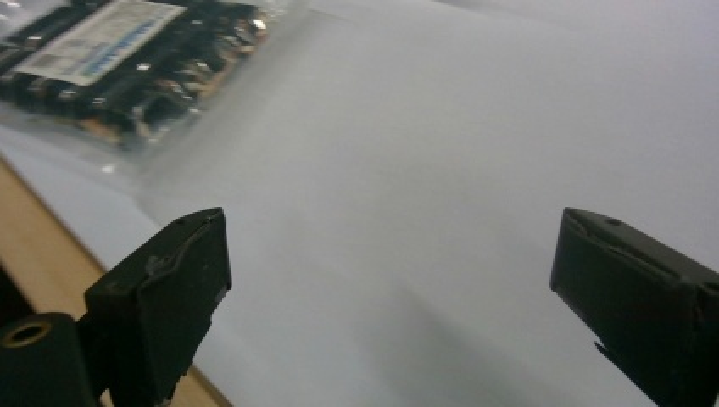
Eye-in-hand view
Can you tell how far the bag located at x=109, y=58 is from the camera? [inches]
8.9

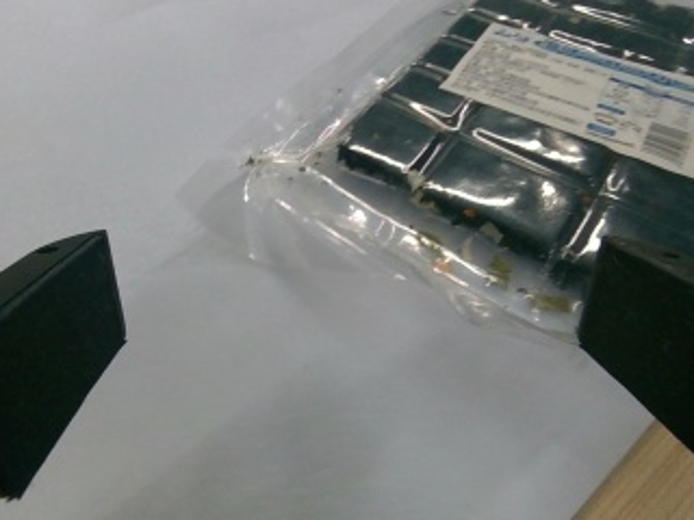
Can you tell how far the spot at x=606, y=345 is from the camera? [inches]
3.6

